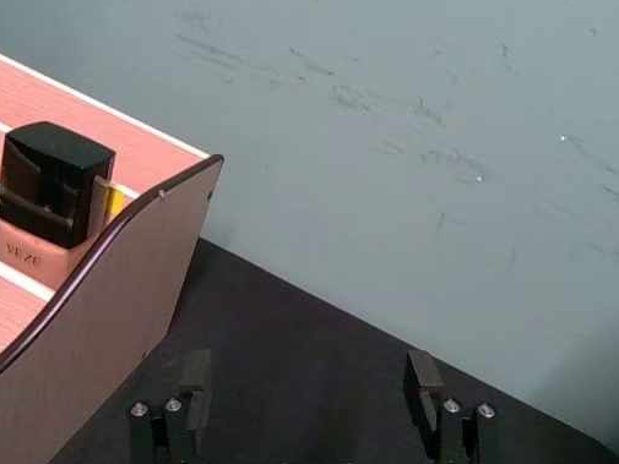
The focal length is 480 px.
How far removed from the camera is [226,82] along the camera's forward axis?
15.86 inches

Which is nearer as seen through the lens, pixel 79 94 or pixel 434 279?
pixel 79 94

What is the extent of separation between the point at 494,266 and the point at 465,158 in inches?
3.74

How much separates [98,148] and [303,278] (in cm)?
28.1

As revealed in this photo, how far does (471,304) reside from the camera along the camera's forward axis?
425 mm

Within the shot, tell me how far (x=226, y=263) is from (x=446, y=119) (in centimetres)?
21.8

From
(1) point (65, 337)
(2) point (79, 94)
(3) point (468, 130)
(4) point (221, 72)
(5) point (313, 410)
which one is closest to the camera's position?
(1) point (65, 337)

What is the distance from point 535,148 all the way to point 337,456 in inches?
10.16

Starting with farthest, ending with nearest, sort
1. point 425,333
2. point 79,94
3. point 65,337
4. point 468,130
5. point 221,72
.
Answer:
point 425,333 → point 221,72 → point 468,130 → point 79,94 → point 65,337

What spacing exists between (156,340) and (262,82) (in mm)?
221

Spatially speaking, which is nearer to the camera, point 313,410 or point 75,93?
point 75,93

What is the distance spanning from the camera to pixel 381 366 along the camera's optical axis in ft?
1.268

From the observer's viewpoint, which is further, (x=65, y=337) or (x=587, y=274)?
(x=587, y=274)

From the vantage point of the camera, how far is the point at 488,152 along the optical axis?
0.373 metres

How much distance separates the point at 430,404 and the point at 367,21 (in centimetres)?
29.8

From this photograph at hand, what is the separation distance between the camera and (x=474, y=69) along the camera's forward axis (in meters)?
0.353

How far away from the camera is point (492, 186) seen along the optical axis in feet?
1.255

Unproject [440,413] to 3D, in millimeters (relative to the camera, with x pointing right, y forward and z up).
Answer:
(37, 141, -51)

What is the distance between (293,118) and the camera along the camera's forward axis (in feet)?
1.312

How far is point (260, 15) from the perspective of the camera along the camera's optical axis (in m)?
0.375

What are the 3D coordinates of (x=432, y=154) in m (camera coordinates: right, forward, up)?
(0.097, 0.384, 0.061)

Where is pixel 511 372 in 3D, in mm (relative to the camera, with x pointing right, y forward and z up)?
(179, 440, -125)

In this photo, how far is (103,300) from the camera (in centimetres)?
20.2
